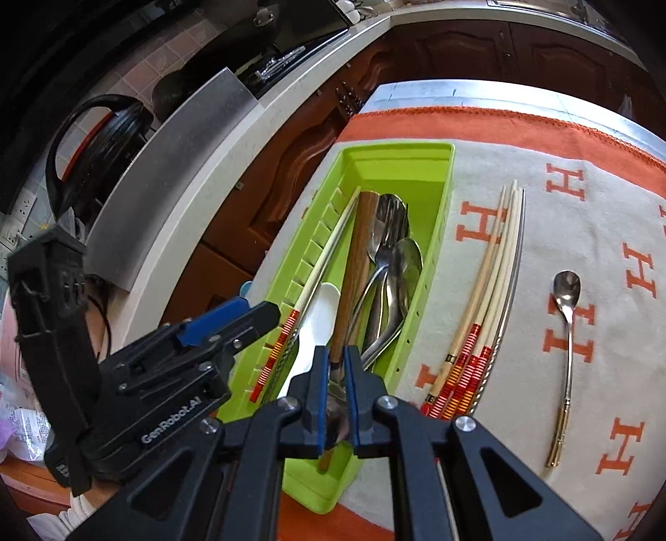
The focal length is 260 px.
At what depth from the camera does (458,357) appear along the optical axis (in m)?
0.158

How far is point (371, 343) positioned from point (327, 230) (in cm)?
11.5

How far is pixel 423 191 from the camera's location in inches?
8.90

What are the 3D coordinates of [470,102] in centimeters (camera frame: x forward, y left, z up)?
(25.6, -19.8, 26.7)

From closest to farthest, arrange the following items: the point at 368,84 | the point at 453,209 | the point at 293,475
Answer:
the point at 293,475
the point at 453,209
the point at 368,84

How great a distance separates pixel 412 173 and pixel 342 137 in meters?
0.162

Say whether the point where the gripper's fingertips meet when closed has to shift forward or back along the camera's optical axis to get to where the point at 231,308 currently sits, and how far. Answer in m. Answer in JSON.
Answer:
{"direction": "forward", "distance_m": 0.053}

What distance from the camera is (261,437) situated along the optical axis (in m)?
0.063

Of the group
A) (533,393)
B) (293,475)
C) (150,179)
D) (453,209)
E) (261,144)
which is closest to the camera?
(533,393)

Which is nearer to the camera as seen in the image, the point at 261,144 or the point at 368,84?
the point at 261,144

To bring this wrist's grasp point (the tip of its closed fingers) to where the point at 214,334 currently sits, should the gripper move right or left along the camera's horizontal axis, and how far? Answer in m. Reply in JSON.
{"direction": "left", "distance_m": 0.067}

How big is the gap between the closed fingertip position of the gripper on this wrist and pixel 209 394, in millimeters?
66

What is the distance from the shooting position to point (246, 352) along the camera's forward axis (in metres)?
0.189

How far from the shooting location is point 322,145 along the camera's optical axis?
0.427 metres

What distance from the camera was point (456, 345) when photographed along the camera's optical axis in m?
0.160

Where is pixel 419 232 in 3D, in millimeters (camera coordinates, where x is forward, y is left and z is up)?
(212, -75, 47)

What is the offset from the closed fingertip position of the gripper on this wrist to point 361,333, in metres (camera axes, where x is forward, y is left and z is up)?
(0.069, -0.020, -0.001)

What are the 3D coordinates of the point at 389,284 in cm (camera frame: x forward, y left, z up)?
(19.9, -4.4, 0.1)

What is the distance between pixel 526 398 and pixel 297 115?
464mm

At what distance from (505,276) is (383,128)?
25.9 centimetres

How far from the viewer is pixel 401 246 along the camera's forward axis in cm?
19.1

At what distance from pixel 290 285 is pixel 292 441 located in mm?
158

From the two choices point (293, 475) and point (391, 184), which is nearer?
point (293, 475)

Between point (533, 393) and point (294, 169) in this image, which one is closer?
point (533, 393)

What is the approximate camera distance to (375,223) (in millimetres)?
209

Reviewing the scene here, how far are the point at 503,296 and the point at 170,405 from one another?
0.692ft

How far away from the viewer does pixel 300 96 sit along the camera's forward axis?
318 millimetres
